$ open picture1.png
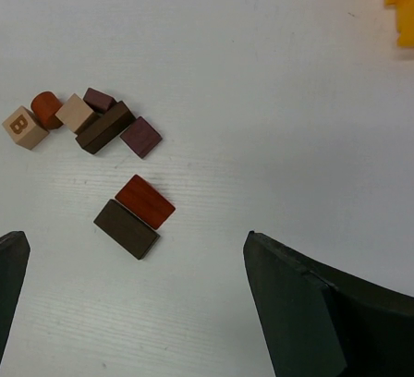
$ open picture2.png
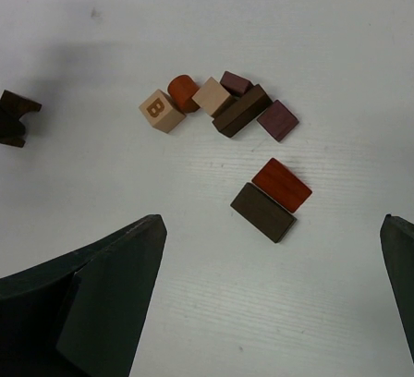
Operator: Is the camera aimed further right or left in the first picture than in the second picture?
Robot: right
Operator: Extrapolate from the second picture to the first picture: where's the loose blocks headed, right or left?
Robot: left
